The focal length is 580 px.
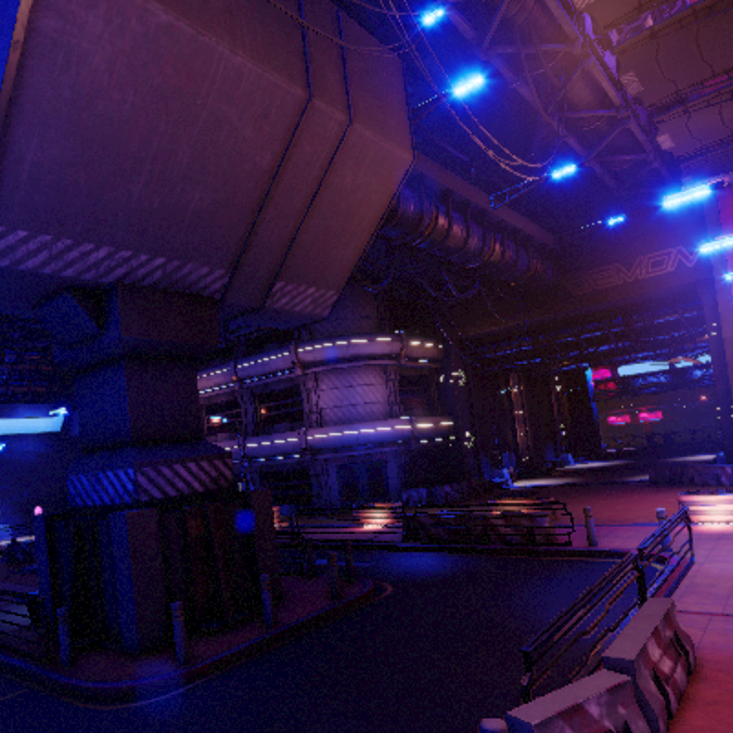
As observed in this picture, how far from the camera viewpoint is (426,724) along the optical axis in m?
7.24

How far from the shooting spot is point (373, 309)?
3297cm

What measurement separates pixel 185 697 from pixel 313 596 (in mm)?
5215

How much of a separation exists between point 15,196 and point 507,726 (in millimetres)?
10406

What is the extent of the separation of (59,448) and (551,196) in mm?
35161

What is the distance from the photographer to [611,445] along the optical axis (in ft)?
256

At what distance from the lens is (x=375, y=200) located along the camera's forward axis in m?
16.3

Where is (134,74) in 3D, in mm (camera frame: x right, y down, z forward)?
(-3966, -4879, 9984)

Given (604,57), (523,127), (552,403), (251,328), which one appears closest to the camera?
(604,57)

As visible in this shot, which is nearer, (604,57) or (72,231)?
(72,231)

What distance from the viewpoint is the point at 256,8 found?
11.9 metres

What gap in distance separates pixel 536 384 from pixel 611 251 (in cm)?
1877

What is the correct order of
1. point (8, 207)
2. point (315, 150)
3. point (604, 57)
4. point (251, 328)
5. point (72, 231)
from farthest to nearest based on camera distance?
point (251, 328) → point (604, 57) → point (315, 150) → point (72, 231) → point (8, 207)

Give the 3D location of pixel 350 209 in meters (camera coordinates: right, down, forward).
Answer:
(-0.54, -4.00, 15.76)

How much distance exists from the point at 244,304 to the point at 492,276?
1617 centimetres

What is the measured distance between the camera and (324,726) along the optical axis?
7.32 meters

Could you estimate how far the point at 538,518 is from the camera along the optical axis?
17760 millimetres

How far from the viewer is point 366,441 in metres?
30.4

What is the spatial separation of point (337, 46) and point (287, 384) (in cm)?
2119

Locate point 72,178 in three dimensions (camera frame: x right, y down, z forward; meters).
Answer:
(-5.22, -3.29, 10.11)

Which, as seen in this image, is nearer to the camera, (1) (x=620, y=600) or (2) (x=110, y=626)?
(2) (x=110, y=626)

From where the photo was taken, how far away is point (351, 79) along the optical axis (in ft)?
47.4
